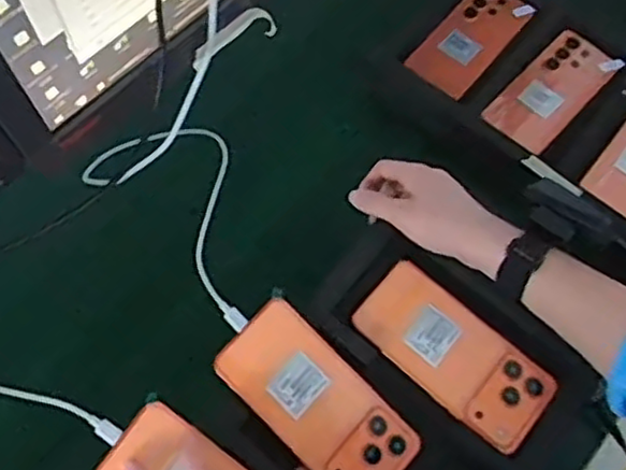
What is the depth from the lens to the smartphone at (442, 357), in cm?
60.1
